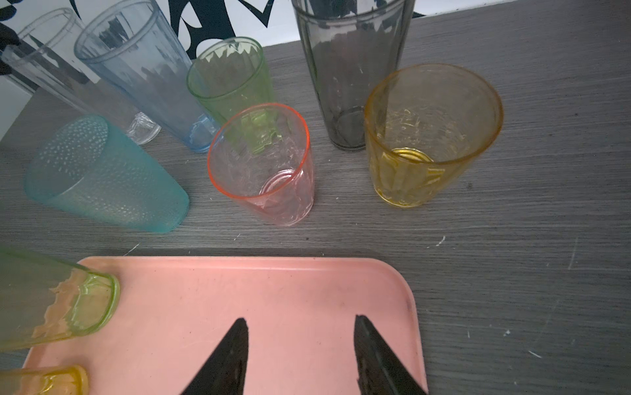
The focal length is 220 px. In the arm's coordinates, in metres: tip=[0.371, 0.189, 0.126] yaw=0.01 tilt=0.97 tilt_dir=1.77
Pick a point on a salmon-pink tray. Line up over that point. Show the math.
Salmon-pink tray: at (299, 299)
Going straight down, the gripper lands at: (333, 323)
Error right in the image ≈ -0.030 m
Error up in the image ≈ 0.018 m
Image right, in the arm's axes = (cos(yaw), sin(yaw)) = (cos(0.01), sin(0.01)) = (1.000, 0.010)
Image up, in the arm's axes = (-sin(yaw), cos(yaw)) = (-0.010, 1.000)
Move = error right * image right + error up * image up = -0.030 * (1.000, 0.010) + 0.018 * (-0.010, 1.000) = (-0.030, 0.018) m
Target = tip + move = (0.371, 0.189) + (-0.030, 0.018) = (0.341, 0.207) m
Length of the move = sqrt((-0.030)^2 + 0.018^2) = 0.035 m
Lined up already (within 0.02 m)? 0.035 >= 0.02, so no
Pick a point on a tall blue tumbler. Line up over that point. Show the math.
Tall blue tumbler: at (128, 44)
Going straight down, the gripper lands at: (333, 323)
Error right in the image ≈ -0.136 m
Error up in the image ≈ 0.194 m
Image right, in the arm's axes = (cos(yaw), sin(yaw)) = (cos(0.01), sin(0.01)) = (1.000, 0.010)
Image up, in the arm's axes = (-sin(yaw), cos(yaw)) = (-0.010, 1.000)
Move = error right * image right + error up * image up = -0.136 * (1.000, 0.010) + 0.194 * (-0.010, 1.000) = (-0.138, 0.193) m
Target = tip + move = (0.371, 0.189) + (-0.138, 0.193) = (0.233, 0.382) m
Length of the move = sqrt((-0.138)^2 + 0.193^2) = 0.237 m
Lined up already (within 0.02 m)? 0.237 >= 0.02, so no
